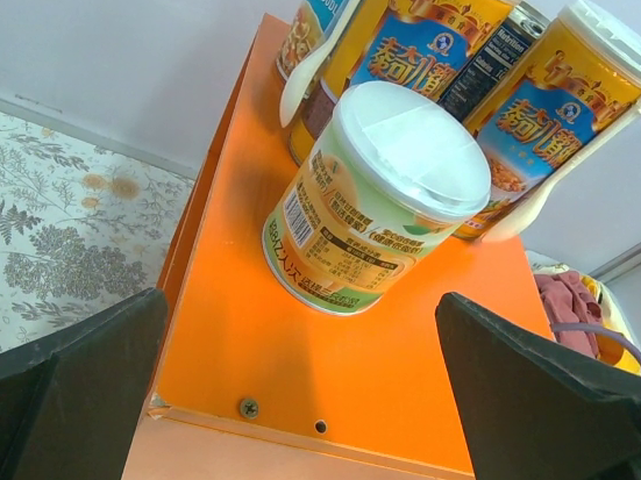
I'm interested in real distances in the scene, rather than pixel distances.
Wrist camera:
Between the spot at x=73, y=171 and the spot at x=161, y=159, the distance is 13.1 cm.
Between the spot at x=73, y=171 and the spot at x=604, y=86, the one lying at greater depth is the spot at x=73, y=171.
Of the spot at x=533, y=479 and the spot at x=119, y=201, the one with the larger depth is the spot at x=119, y=201.
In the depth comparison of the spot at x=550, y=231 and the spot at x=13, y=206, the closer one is the spot at x=13, y=206.
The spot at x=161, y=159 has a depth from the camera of 70.5 cm.
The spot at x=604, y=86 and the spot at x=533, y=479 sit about 21.8 cm from each other.
